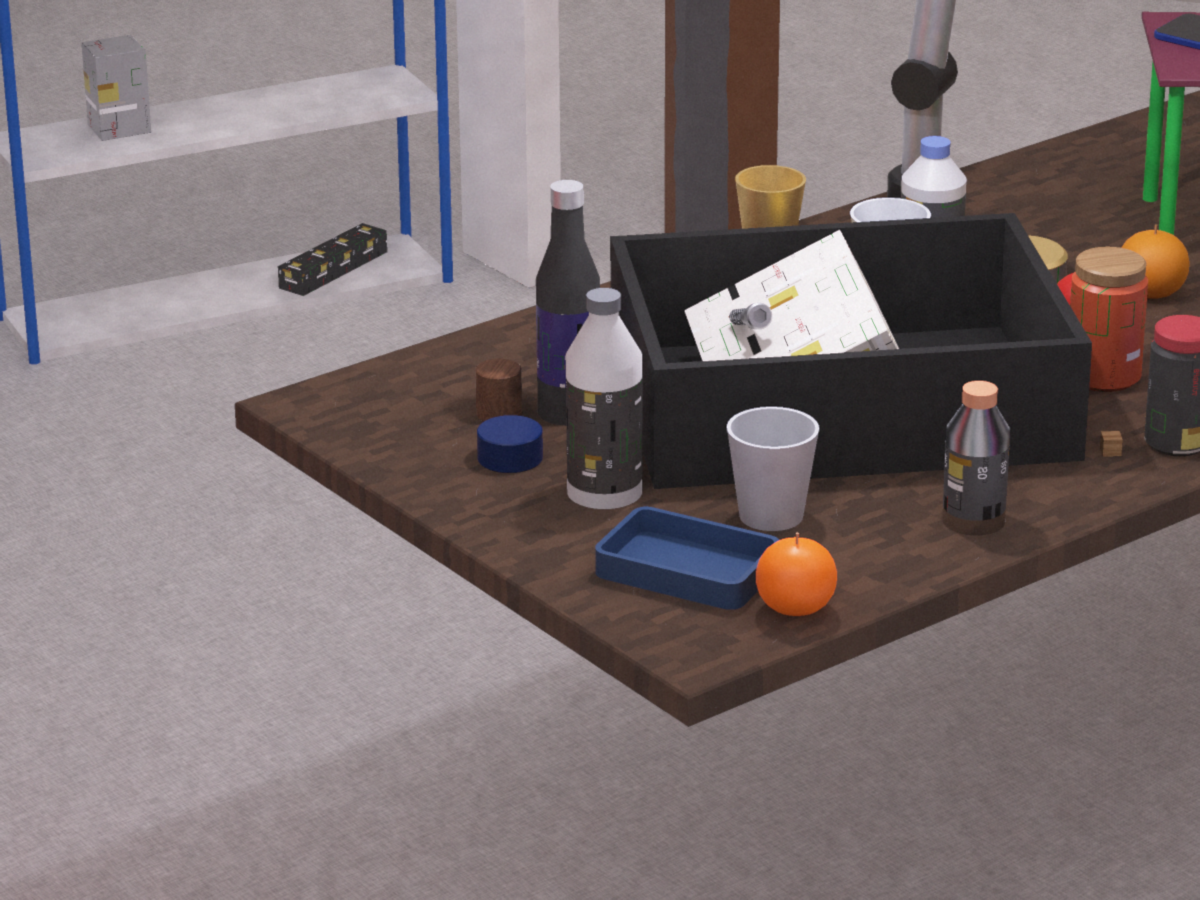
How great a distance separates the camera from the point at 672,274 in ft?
11.10

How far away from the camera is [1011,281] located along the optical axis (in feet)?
11.14

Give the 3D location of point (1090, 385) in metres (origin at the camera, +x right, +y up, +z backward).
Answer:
(0.468, 0.062, -3.327)

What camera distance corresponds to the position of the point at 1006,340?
11.248 ft

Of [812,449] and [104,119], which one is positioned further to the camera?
[104,119]

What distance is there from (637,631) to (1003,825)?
111.2cm

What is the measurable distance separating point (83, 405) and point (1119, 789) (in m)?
1.66

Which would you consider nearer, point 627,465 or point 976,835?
point 627,465

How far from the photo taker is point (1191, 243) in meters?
3.64

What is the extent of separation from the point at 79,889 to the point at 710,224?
1823 mm

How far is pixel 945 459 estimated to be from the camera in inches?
120.95

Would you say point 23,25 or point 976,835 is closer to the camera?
point 976,835

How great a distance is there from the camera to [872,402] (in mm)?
3149

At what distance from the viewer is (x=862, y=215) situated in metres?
3.53

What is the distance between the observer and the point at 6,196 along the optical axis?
5.55 metres

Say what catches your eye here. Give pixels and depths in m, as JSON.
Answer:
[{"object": "bolt", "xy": [752, 316], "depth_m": 3.209}, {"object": "cup", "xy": [770, 196], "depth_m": 3.571}]

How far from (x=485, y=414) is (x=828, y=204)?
2.31 meters

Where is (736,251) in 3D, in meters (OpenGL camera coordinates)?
(0.132, 0.193, -3.381)
